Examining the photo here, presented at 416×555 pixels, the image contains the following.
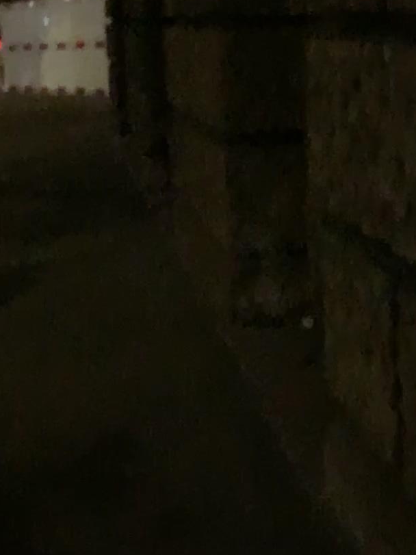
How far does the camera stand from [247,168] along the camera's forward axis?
15.7 ft

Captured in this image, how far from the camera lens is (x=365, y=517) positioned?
2.76 meters

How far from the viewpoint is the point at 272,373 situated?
4108mm

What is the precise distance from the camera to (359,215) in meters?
2.60

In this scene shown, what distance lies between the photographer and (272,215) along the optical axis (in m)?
4.80

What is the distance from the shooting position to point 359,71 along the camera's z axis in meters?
2.54

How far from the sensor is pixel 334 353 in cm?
289
